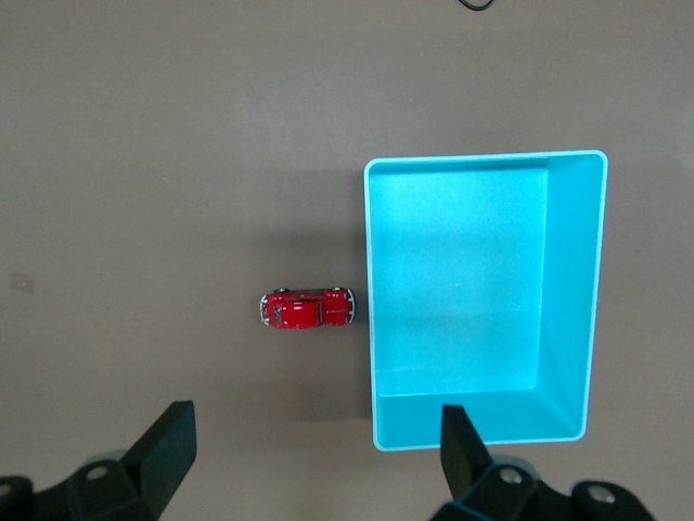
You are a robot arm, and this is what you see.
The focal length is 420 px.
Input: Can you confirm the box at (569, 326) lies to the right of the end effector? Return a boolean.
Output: true
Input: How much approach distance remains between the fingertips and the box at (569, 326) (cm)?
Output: Close to 31 cm.
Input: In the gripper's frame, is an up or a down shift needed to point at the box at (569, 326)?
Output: Go down.
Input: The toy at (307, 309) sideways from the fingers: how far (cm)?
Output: I'd say 4 cm to the left.
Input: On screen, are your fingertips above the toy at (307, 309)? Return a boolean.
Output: False.
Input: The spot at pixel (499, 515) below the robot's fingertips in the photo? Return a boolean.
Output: True.
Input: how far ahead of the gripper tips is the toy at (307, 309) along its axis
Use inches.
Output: I'd say 13 in.
